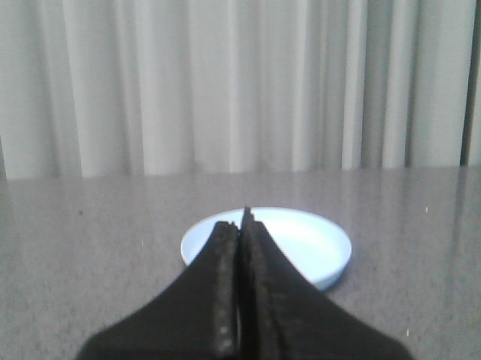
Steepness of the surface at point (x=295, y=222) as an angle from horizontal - 39°
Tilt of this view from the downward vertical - 74°
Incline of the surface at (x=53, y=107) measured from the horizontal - 87°
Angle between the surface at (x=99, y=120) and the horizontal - 87°
